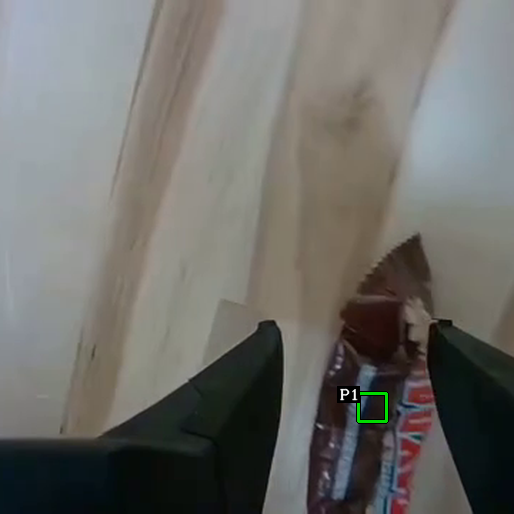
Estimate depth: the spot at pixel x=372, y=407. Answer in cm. 12.8 centimetres
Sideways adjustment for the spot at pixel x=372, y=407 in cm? 0.6 centimetres to the right
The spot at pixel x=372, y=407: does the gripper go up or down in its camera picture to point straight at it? Down
